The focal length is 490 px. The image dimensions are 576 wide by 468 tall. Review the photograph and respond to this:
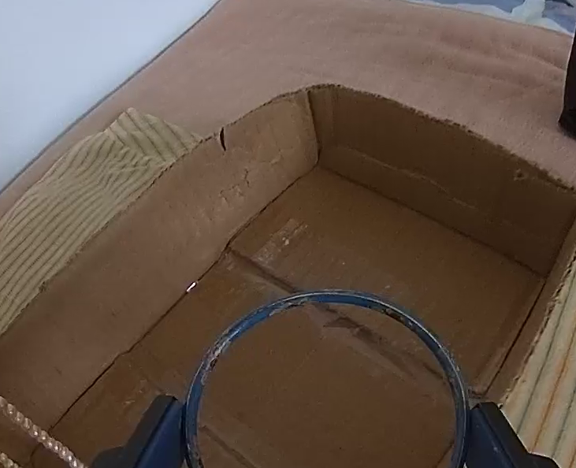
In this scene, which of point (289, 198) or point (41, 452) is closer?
point (41, 452)

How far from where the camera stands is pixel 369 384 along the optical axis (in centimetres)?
20.2

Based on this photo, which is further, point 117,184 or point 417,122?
point 117,184

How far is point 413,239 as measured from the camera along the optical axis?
0.817 ft

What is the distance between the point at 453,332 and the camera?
0.210 metres

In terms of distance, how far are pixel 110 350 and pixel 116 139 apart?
0.644ft

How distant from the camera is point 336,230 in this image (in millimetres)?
261

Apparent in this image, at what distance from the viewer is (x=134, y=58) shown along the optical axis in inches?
18.22

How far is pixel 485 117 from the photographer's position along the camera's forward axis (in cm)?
32.3

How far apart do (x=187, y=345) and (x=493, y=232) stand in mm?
163

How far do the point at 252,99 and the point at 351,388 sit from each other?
252 millimetres

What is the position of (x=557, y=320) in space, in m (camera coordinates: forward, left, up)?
(0.208, -0.131, -0.040)

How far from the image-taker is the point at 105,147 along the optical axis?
1.188 ft

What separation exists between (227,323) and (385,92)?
223mm

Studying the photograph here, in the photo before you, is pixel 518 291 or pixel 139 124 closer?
pixel 518 291

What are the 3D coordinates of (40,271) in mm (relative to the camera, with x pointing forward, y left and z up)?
(289, 163, -22)

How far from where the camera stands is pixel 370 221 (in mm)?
262
